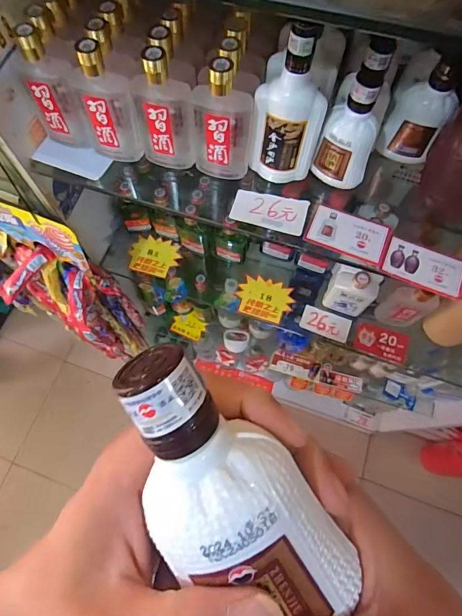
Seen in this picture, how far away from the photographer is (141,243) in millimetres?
765

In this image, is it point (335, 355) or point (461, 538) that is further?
point (461, 538)

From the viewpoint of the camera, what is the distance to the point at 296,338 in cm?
98.4

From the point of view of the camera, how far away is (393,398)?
1098 millimetres

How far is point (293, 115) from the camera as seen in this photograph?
0.378 metres

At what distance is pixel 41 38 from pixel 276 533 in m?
0.481

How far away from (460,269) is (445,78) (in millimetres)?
198

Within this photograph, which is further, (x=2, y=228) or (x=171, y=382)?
(x=2, y=228)

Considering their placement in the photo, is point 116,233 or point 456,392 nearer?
point 116,233

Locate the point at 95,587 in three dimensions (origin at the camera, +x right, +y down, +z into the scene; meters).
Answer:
(-0.051, 0.104, 0.144)

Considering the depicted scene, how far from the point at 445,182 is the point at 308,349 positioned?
680mm

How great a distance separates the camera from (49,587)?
148mm

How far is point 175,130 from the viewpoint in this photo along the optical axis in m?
0.416

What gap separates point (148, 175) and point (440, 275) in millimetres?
489

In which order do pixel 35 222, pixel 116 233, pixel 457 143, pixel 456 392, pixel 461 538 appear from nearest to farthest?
pixel 457 143 → pixel 35 222 → pixel 116 233 → pixel 456 392 → pixel 461 538

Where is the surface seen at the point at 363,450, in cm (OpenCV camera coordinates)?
(49.7, 53.1, 148.4)

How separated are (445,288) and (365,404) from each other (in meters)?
1.122

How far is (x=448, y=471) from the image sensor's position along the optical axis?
52.48 inches

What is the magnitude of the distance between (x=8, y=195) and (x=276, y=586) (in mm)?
642

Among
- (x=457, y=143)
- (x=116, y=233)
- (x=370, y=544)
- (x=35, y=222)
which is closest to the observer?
(x=370, y=544)

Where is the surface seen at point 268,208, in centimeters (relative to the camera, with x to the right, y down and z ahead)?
(4.4, -12.1, 45.5)

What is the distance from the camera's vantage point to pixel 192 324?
111.3 centimetres

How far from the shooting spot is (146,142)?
0.450m
